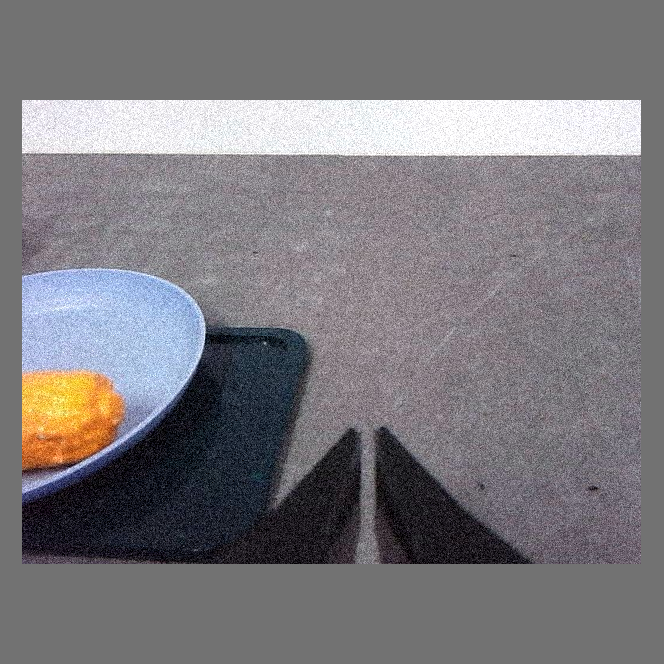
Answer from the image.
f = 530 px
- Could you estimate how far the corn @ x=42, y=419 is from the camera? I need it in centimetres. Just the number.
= 24.6
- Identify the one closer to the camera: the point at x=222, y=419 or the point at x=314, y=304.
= point at x=222, y=419
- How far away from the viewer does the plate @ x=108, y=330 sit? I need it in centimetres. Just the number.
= 36.5
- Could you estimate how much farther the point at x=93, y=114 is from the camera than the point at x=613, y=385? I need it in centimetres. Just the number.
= 38.7
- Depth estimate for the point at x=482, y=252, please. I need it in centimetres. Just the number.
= 45.2
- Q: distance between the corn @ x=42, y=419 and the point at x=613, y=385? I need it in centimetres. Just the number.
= 29.8
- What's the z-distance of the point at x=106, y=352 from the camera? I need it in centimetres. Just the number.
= 34.9
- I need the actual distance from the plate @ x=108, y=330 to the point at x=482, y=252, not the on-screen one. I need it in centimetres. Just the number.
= 29.8
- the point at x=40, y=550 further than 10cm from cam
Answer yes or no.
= yes
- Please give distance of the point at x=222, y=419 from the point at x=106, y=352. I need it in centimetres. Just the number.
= 10.3
